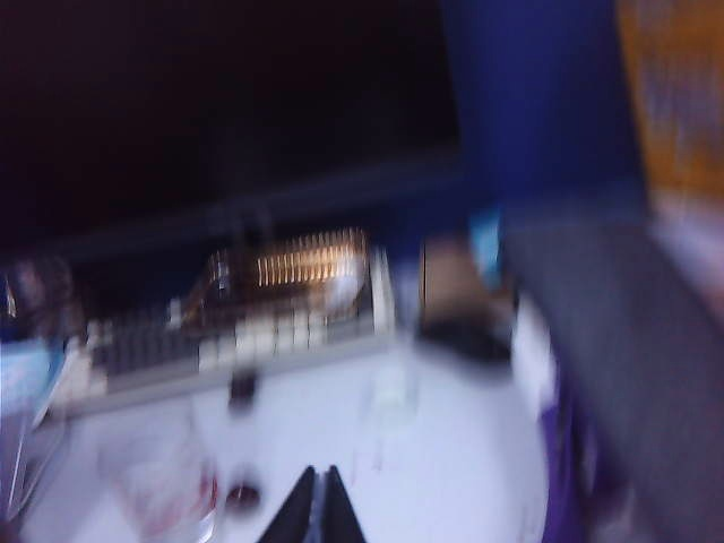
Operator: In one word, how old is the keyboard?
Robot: Unknown
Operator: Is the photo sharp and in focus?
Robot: No, it's very blurry.
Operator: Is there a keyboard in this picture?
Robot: Yes, a blurry keyboard is visible.
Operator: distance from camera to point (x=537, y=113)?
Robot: 675 mm
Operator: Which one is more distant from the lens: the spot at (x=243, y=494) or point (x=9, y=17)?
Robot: Point (x=9, y=17)
